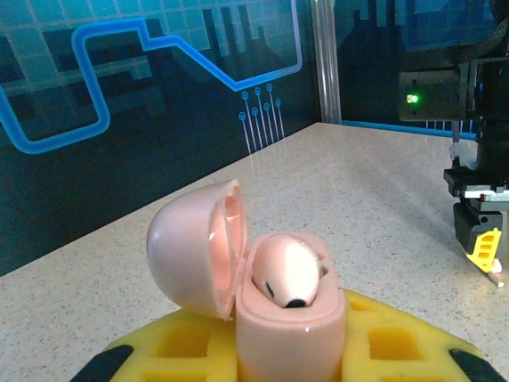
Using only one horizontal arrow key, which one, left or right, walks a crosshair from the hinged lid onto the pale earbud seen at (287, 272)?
Right
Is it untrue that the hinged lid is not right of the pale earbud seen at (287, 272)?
No
